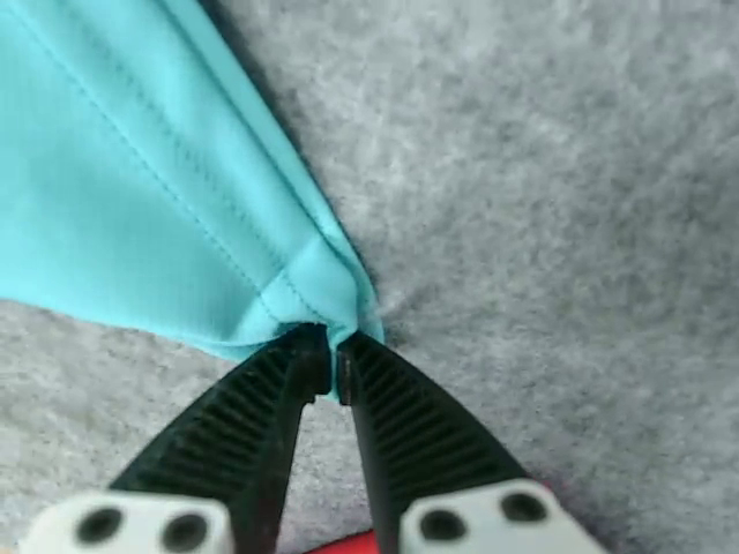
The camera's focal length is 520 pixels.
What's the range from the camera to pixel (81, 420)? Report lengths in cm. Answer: ~17.0 cm.
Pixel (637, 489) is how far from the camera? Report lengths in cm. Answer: ~15.8 cm.
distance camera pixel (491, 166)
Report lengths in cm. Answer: ~10.1 cm.
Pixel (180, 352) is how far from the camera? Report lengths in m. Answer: ~0.144 m.
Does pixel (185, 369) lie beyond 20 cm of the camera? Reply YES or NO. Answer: NO.
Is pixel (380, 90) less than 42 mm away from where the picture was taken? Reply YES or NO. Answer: NO.
